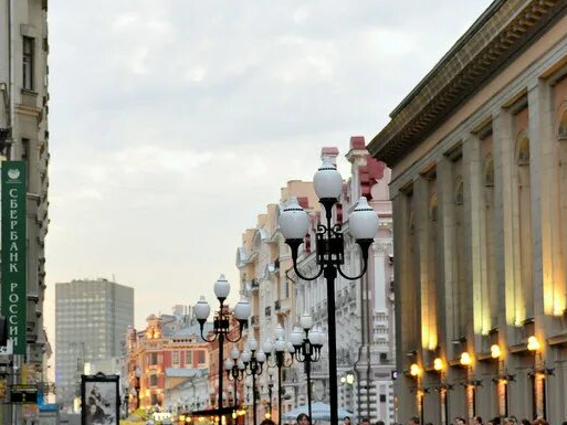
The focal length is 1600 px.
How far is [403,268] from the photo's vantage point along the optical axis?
7024 centimetres

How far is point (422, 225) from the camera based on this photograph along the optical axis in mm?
65712

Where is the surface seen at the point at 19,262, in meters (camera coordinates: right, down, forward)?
(-8.32, 1.57, 50.31)

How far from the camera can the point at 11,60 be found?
62113mm

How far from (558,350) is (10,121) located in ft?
78.9

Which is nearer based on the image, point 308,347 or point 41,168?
point 308,347

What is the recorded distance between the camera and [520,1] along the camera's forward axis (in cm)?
4626

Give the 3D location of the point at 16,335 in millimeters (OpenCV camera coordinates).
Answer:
(-8285, 3800, 49428)

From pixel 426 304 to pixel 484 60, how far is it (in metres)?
16.0

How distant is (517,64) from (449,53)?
691cm

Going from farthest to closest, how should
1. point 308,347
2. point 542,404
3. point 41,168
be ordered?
point 41,168, point 542,404, point 308,347

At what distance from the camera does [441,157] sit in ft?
202

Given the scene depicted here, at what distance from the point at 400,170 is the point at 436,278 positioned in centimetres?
732

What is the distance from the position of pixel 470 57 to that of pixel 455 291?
37.0 ft

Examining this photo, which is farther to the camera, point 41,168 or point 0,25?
point 41,168

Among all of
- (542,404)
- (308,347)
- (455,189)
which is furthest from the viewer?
(455,189)

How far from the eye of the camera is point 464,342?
58.3m

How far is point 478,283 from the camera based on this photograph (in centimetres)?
5566

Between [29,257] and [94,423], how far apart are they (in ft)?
27.0

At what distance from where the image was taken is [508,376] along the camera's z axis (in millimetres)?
50125

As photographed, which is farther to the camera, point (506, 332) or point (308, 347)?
point (506, 332)

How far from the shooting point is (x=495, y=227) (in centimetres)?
5370

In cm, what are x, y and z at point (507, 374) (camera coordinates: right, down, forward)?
(702, 509, 5016)
